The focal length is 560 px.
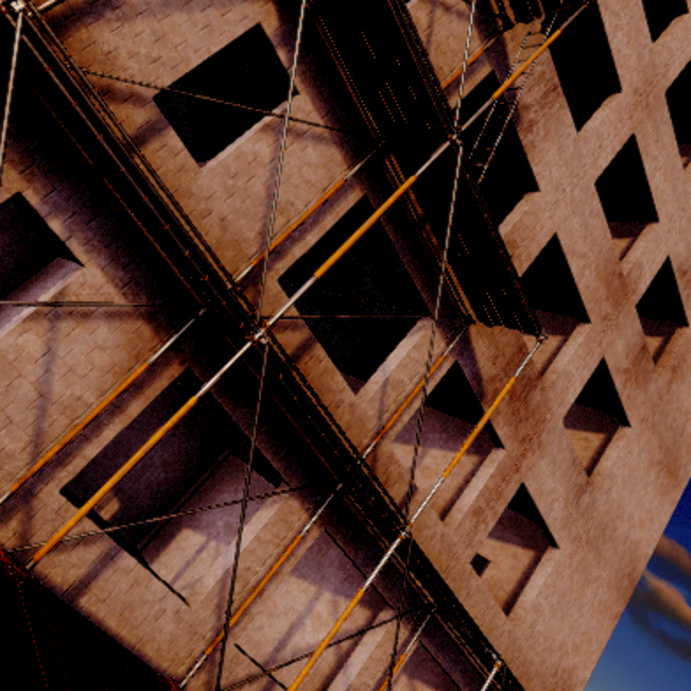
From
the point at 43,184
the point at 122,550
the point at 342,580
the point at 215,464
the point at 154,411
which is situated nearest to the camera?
the point at 43,184

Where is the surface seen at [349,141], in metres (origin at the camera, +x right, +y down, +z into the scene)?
(0.06, -3.30, 8.71)

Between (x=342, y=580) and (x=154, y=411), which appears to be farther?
(x=154, y=411)

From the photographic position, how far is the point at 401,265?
1016 cm

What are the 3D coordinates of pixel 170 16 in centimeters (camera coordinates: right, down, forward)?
(-224, -421, 650)

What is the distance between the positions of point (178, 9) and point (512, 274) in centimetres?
624

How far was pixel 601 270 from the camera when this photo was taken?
1434 centimetres

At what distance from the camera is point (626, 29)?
516 inches

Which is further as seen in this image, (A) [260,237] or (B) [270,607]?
(B) [270,607]

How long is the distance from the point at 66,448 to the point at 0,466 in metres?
0.73

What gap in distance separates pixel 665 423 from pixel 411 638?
419 inches

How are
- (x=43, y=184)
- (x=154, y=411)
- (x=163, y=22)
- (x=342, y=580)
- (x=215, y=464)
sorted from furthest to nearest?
(x=215, y=464) → (x=154, y=411) → (x=342, y=580) → (x=163, y=22) → (x=43, y=184)

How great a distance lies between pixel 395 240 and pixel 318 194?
186cm

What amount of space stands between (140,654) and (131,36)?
327 inches

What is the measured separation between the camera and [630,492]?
17.4 m

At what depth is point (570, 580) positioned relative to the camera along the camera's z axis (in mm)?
16007

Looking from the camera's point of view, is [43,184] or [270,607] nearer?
[43,184]

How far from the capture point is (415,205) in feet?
32.5

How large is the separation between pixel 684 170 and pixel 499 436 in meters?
10.5

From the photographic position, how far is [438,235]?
9.82 m

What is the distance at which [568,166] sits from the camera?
12.6 metres

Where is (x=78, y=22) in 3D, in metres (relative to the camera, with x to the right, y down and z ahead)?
(-3.13, -3.78, 5.86)

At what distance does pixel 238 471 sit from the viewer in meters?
17.3
